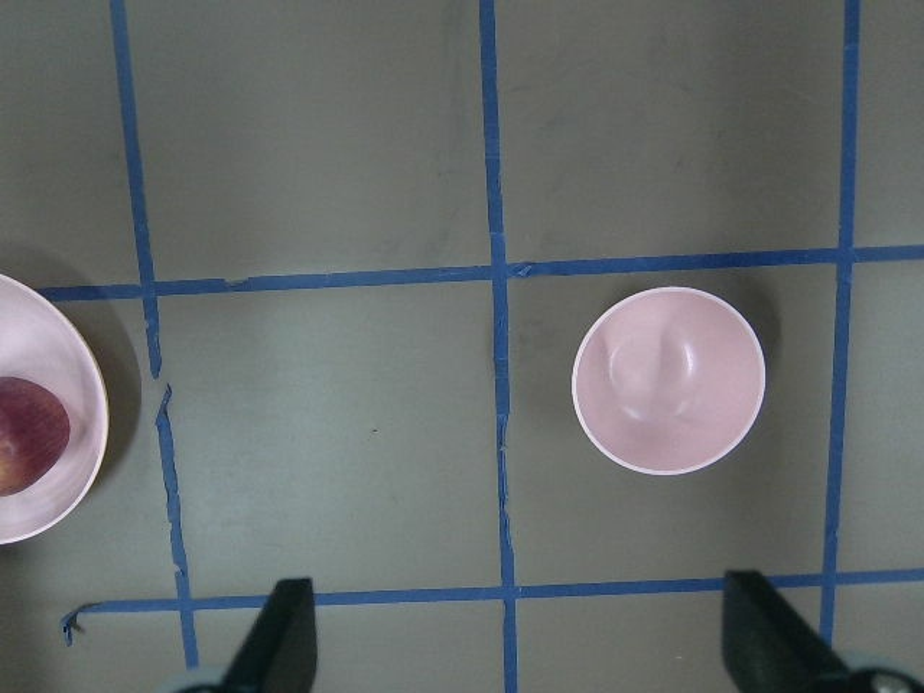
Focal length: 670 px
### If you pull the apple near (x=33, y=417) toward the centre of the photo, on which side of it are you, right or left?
Right

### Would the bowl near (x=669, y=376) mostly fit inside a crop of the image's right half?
Yes

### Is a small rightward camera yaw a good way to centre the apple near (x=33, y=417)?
No

